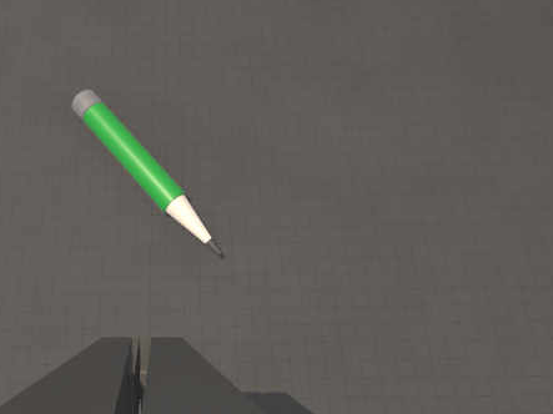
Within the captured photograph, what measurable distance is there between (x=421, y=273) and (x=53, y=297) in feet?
0.687

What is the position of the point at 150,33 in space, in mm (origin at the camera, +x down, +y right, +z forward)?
(-121, -87, 343)

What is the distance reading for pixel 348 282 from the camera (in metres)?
0.304

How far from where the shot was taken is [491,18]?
15.12 inches

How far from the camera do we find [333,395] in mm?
282

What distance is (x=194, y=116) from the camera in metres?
0.326

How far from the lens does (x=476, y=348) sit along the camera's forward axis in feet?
0.993

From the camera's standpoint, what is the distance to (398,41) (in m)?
0.367

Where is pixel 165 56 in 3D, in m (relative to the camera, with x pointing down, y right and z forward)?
(-0.102, -0.075, 0.338)

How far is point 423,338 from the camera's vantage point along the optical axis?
300 millimetres

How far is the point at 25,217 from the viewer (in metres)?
0.287
